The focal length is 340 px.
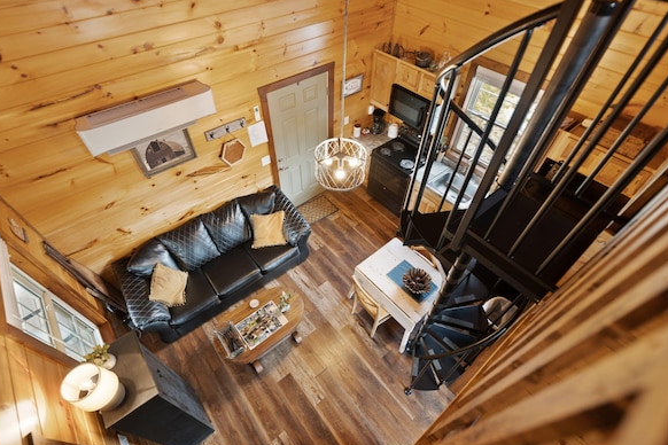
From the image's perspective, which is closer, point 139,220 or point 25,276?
point 25,276

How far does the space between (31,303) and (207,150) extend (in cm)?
212

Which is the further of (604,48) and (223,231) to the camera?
(223,231)

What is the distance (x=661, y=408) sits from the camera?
229mm

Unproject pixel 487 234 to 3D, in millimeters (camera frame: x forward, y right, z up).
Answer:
(1556, 700, -56)

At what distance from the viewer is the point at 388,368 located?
3717mm

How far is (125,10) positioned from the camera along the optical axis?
2.68m

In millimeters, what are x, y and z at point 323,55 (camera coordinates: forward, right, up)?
(4123, -133, 2019)

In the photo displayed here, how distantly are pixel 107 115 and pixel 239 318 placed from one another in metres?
2.32

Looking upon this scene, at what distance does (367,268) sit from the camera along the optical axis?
3688mm

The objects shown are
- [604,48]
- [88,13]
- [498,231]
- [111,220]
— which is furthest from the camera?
[111,220]

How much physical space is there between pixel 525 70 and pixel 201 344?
450 centimetres

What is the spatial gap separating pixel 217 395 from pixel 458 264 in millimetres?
3016

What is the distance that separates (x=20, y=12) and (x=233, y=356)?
3233mm

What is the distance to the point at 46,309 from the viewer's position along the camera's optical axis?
277cm

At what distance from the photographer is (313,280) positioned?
14.8 ft

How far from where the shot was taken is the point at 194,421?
2.89 meters

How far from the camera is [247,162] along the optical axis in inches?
171

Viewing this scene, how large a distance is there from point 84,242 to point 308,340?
8.54 feet

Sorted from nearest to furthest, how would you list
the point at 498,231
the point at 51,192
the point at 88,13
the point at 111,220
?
the point at 498,231 → the point at 88,13 → the point at 51,192 → the point at 111,220

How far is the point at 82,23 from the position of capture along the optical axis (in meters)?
2.55

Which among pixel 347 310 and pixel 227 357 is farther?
pixel 347 310

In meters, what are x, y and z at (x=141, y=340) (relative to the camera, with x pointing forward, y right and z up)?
(3.95, -2.26, -1.38)
